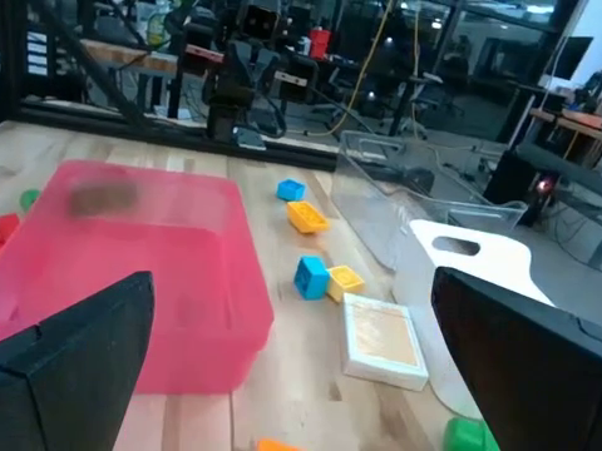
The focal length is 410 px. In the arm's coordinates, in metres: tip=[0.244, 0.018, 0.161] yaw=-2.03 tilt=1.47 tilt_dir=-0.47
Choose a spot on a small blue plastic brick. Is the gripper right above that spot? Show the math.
Small blue plastic brick: at (312, 276)
Going straight down, the gripper lands: below the picture
Gap right in the picture ≈ 0.061 m
Gap up in the picture ≈ 0.249 m
Picture right, in the arm's axes = (cos(yaw), sin(yaw)) = (cos(-2.03), sin(-2.03)) = (-0.443, -0.896)
Picture up, in the arm's axes = (-sin(yaw), cos(yaw)) = (0.896, -0.443)
Move = gap right × picture right + gap up × picture up = 0.061 × (-0.443, -0.896) + 0.249 × (0.896, -0.443) = (0.196, -0.165) m
New position = tip + move = (0.244, 0.018) + (0.196, -0.165) = (0.440, -0.147) m
Length of the move = √(0.196² + (-0.165)²) = 0.256 m
Lined up (within 0.02 m)? 0.256 ≥ 0.02, so no
